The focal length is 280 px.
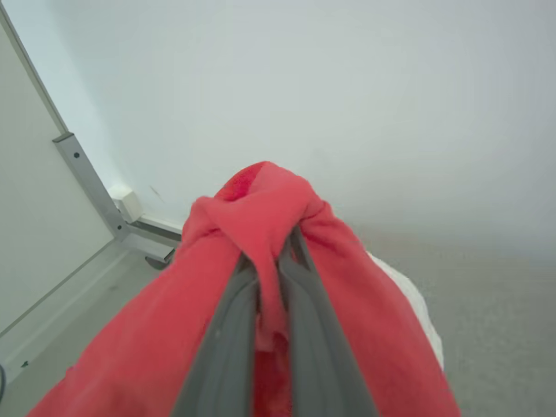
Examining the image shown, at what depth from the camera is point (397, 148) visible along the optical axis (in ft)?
1.332

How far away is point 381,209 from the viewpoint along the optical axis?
463 millimetres

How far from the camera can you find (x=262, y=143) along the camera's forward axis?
1.616 feet

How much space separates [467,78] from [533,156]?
128 millimetres

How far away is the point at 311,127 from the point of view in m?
0.442

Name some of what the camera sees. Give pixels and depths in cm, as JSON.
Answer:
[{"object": "wall", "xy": [362, 87], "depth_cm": 38.6}, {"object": "metal post", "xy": [84, 174], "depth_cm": 61.7}]

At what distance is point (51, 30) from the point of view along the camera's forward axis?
553 millimetres

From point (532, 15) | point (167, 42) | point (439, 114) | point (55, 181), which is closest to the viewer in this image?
point (532, 15)

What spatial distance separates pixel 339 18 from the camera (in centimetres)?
35.7

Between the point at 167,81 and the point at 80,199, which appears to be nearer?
the point at 167,81

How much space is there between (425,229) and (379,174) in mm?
116

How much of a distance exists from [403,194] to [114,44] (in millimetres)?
578

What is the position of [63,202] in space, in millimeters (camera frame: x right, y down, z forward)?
(-478, -13, 600)

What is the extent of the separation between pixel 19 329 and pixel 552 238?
1.000m

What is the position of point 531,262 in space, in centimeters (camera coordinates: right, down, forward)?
(37.3, 7.9, 40.4)

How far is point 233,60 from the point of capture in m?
0.440

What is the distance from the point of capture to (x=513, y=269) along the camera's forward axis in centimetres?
42.0
